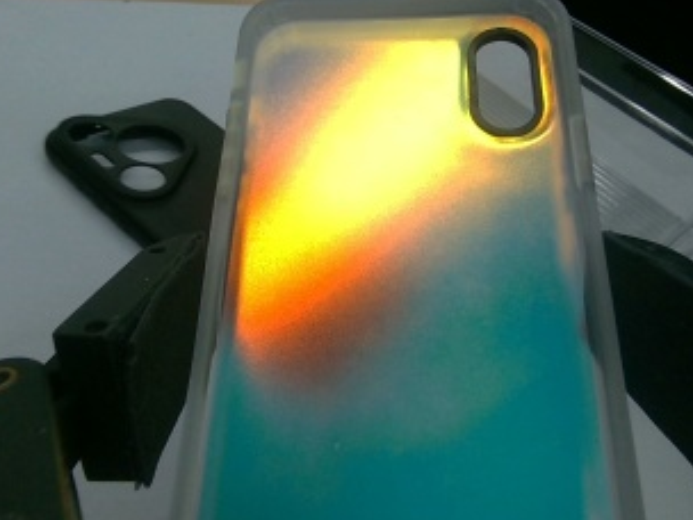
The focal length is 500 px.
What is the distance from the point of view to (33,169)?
209 millimetres

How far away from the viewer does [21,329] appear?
16.0 centimetres

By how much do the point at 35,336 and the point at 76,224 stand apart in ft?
0.17

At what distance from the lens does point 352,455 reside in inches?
3.00

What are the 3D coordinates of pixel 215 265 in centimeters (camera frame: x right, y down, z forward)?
(-2.3, 0.1, 8.7)

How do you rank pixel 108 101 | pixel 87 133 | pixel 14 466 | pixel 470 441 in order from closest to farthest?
pixel 14 466 < pixel 470 441 < pixel 87 133 < pixel 108 101

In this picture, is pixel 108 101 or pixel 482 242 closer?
pixel 482 242

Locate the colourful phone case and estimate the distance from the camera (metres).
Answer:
(411, 290), 0.082 metres

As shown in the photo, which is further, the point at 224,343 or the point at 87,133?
the point at 87,133

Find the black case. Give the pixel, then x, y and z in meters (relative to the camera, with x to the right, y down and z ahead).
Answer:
(137,165), at (-0.090, -0.041, 0.213)

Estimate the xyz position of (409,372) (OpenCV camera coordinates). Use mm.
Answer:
(10, 18, 79)

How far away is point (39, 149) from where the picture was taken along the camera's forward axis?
218mm

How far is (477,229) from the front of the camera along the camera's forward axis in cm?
8.4

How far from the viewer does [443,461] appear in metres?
0.07

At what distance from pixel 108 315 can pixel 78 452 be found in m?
0.02

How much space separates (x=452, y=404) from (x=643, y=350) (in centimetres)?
3.6

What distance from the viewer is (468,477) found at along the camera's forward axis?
0.243 feet

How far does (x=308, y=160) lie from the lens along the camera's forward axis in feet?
0.29

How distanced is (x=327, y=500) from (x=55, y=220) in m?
0.17
